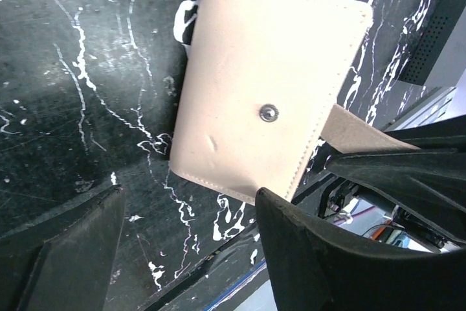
Question: What is the forward (approach-axis) distance from the jaw tips to the card holder seen at [274, 46]? Roughly is fine. Tell me briefly.
Answer: Looks like 4 cm.

Question: For alignment with the card holder seen at [274, 46], what lateral step should the arm take? Roughly is fine. Tell me briefly.
Answer: Something like 4 cm right.

